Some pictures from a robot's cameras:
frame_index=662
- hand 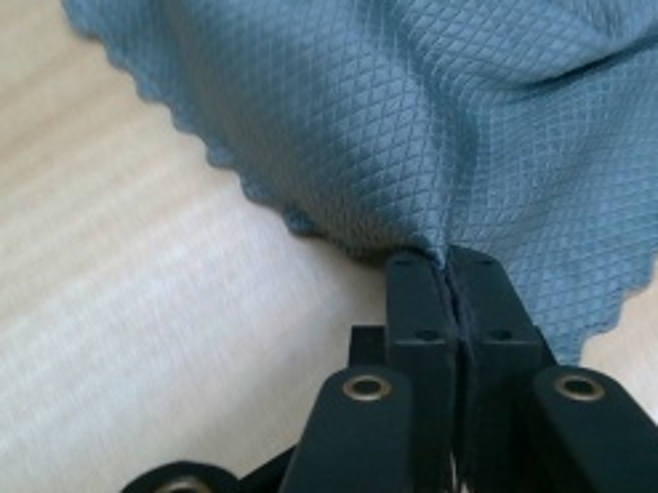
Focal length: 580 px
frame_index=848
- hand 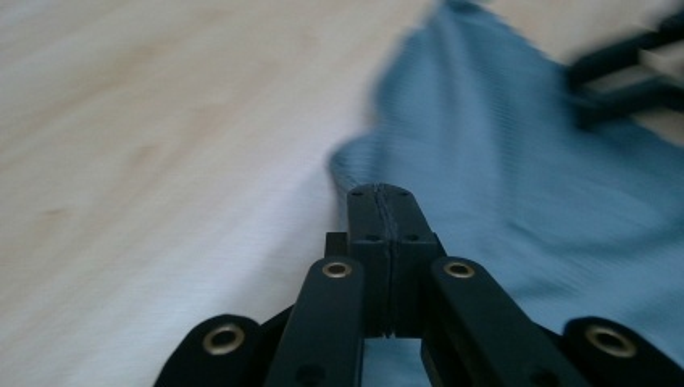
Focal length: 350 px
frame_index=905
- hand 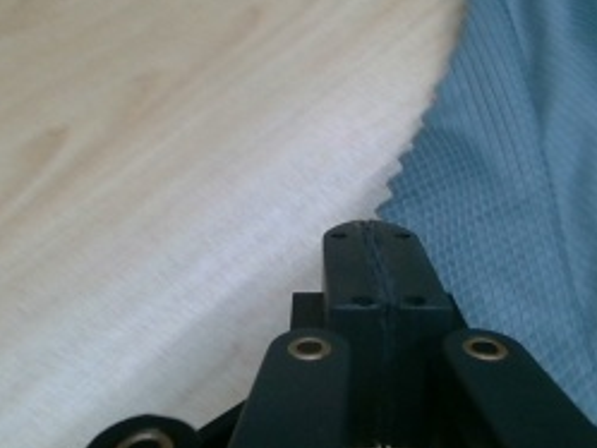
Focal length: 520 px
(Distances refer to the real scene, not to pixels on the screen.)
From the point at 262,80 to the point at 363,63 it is 3.7 cm.
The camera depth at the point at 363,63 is 18.8 cm.
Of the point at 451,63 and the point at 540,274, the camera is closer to the point at 540,274.
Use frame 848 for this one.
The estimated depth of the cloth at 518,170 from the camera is 18.4 cm.
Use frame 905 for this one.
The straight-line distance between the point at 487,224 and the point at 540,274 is 2.1 cm.
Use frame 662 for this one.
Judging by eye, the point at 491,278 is 9.0 cm from the camera.
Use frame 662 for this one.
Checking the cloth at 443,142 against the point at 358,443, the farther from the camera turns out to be the cloth at 443,142.
